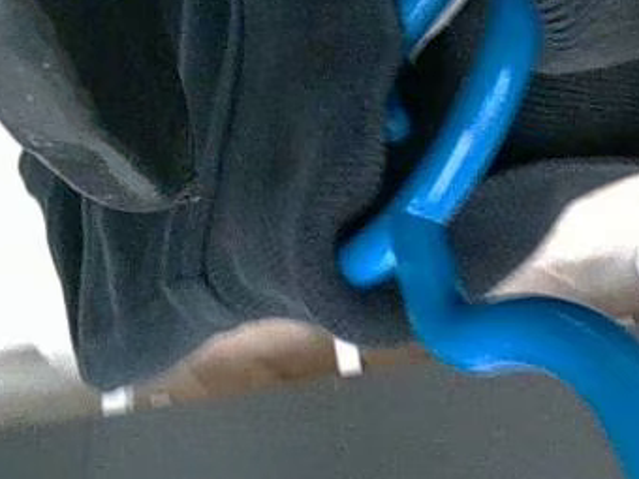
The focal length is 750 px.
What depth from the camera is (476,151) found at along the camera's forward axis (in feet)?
0.33

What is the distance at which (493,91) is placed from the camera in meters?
0.10

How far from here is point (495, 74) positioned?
0.10 m

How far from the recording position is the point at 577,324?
8.6 centimetres

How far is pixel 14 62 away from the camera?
68mm

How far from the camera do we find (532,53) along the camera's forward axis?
95mm
